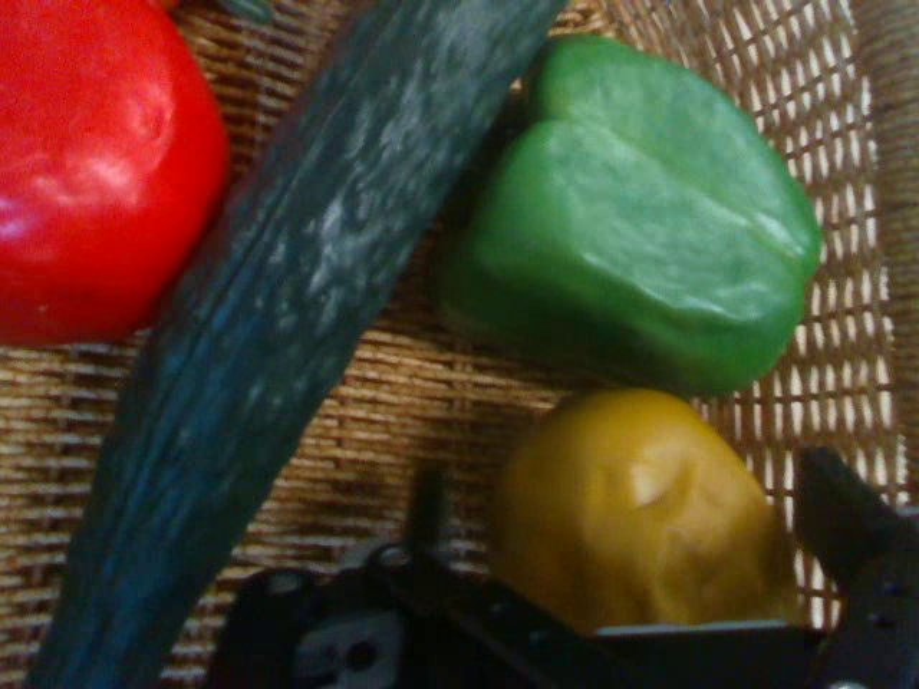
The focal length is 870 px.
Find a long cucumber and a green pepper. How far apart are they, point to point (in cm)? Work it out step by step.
Long cucumber: at (274, 345), depth ≈ 16.4 cm
Green pepper: at (632, 216), depth ≈ 17.8 cm
Difference in the image plane ≈ 7.5 cm
Depth difference = 17.8 - 16.4 = 1.4 cm
Straight-line distance = √(difference in the image plane² + depth difference²) = √(7.5² + 1.4²) = 7.6 cm
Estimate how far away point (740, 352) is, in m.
0.19
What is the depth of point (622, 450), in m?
0.18
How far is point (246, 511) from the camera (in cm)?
17.6
